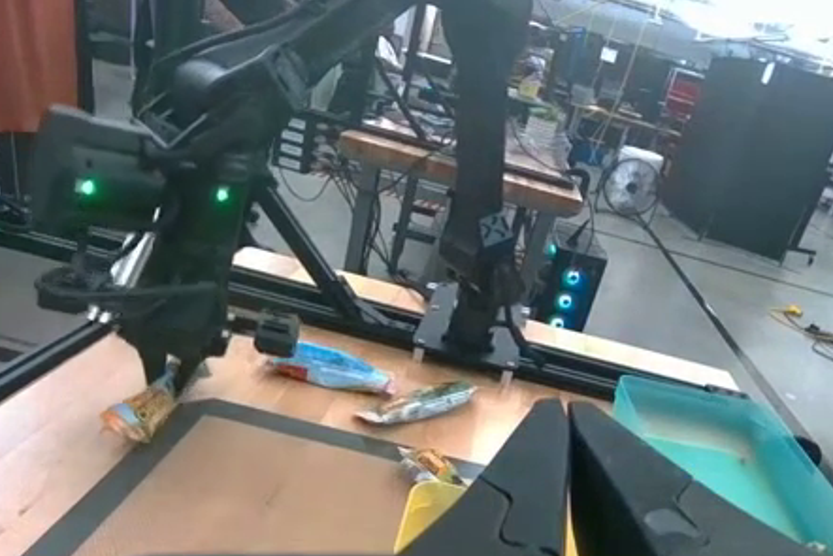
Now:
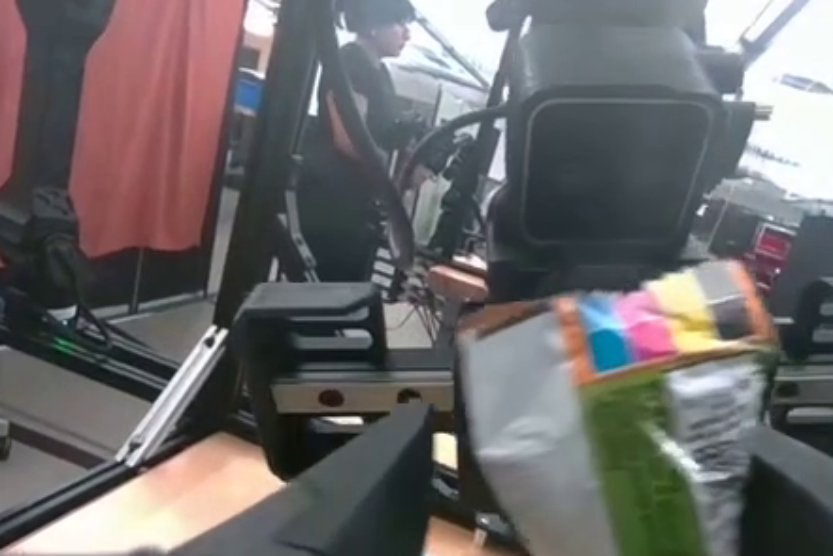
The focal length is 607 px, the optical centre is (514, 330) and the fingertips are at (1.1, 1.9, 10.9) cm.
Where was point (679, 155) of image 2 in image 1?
[522, 37]
